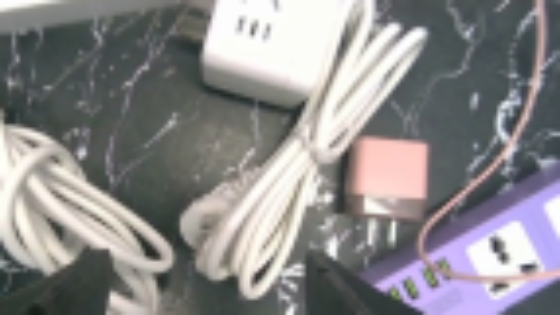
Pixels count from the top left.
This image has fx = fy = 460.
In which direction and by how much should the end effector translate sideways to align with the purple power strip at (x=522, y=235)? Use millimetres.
For the purple power strip at (x=522, y=235): 170 mm to the right.
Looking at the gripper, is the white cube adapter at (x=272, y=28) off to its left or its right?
Pretty sure it's right.
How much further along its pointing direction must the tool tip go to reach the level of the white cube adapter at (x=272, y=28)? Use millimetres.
It's 121 mm.
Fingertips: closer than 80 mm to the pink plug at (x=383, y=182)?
no
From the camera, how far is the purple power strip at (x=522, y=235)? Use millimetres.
Its depth is about 252 mm.
